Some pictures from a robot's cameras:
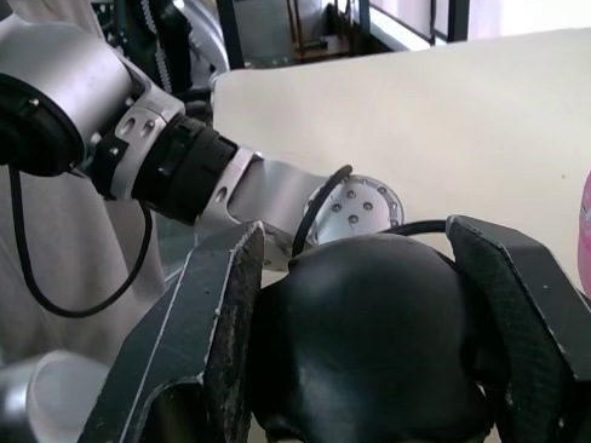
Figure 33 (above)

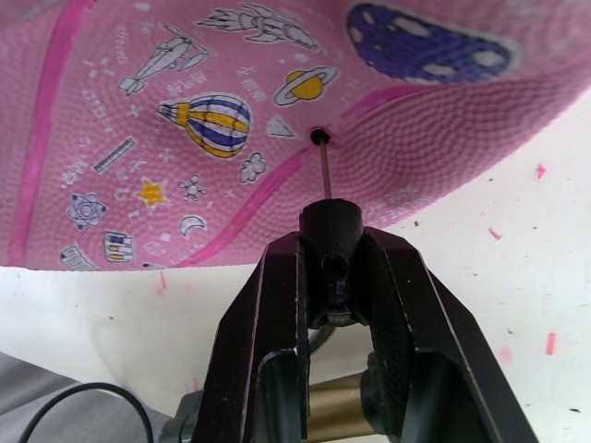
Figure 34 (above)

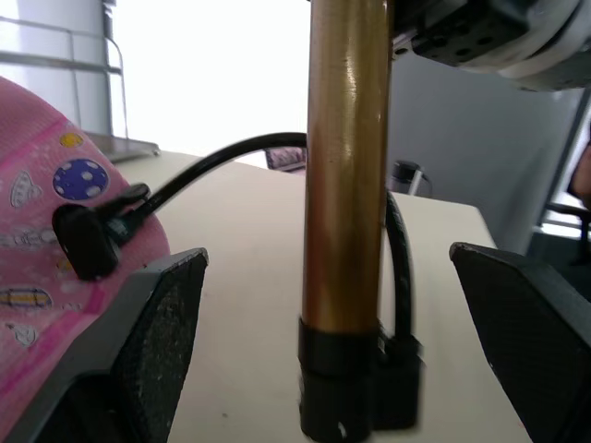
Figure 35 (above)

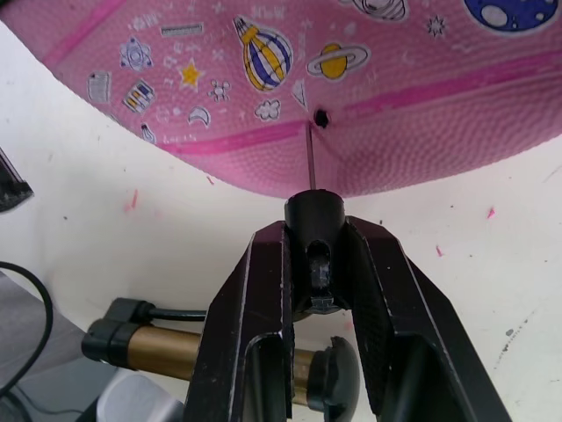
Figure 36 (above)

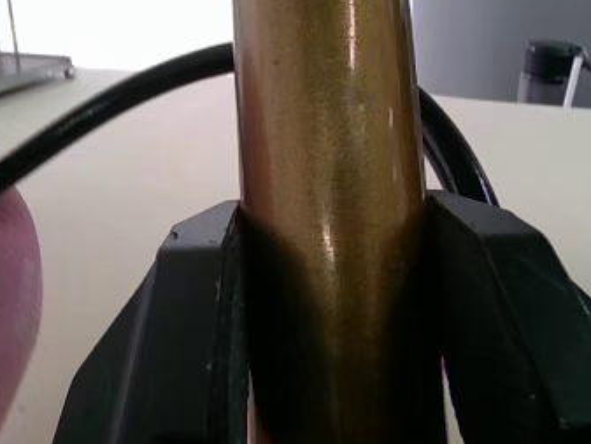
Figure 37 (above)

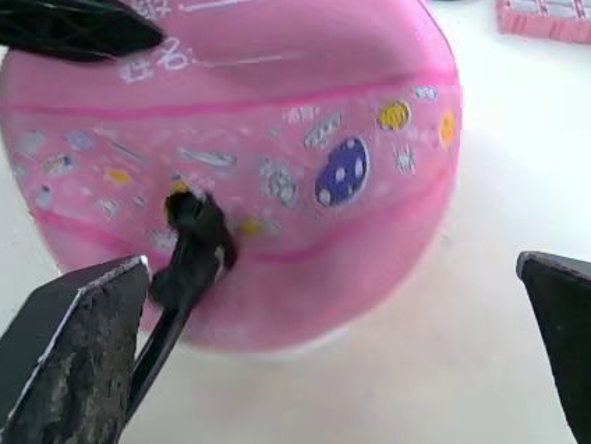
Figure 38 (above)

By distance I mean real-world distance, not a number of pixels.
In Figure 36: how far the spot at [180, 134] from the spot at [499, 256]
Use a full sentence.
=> The Euclidean distance from the spot at [180, 134] to the spot at [499, 256] measures 0.165 meters.
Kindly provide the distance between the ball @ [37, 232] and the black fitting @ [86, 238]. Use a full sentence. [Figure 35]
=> The real-world distance between the ball @ [37, 232] and the black fitting @ [86, 238] is approximately 0.030 meters.
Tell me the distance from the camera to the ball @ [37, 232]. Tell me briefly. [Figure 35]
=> The ball @ [37, 232] lies at roughly 0.151 meters from the camera.
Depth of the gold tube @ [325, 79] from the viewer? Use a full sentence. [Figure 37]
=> The camera sees the gold tube @ [325, 79] at a depth of 0.089 meters.
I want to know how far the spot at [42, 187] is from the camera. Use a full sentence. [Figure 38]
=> The estimated depth of the spot at [42, 187] from the camera is 0.214 meters.
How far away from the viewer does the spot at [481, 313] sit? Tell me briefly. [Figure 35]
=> The depth at the spot at [481, 313] is 0.083 meters.
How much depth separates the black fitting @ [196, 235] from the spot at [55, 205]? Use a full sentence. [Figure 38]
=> Depth-wise, the spot at [55, 205] exceeds the black fitting @ [196, 235] by 0.030 meters.
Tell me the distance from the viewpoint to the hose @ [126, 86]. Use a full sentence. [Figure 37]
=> Judging by eye, the hose @ [126, 86] is 0.158 meters from the camera.
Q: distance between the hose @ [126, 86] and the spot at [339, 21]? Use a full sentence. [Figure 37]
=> The direct distance between the hose @ [126, 86] and the spot at [339, 21] works out to 0.082 meters.
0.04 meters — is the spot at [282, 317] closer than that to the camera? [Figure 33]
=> no
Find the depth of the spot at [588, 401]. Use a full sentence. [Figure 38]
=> Looking through the camera, the spot at [588, 401] is about 0.082 meters away.
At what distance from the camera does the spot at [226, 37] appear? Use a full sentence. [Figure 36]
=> The spot at [226, 37] lies at roughly 0.121 meters from the camera.
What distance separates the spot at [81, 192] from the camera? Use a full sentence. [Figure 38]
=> Seen from the camera, the spot at [81, 192] lies at a depth of 0.213 meters.
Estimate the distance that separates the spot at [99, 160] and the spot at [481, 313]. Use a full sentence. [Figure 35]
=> The segment joining the spot at [99, 160] and the spot at [481, 313] has a length of 0.184 meters.
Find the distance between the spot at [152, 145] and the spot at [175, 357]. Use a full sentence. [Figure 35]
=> The vector from the spot at [152, 145] to the spot at [175, 357] has a length of 0.665 meters.
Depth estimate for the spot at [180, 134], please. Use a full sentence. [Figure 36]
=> Looking through the camera, the spot at [180, 134] is about 0.134 meters away.
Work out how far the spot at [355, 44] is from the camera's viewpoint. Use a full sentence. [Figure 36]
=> The distance from the camera to the spot at [355, 44] is 0.106 meters.
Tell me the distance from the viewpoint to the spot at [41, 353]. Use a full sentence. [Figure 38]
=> The picture puts the spot at [41, 353] at a depth of 0.062 meters.
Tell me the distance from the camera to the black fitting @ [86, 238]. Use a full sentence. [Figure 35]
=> The black fitting @ [86, 238] appears at a camera distance of 0.140 meters.
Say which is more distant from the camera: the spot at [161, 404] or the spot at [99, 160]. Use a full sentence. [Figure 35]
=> Comparing how far the spot at [161, 404] and the spot at [99, 160] are from the camera, the farther is the spot at [99, 160].
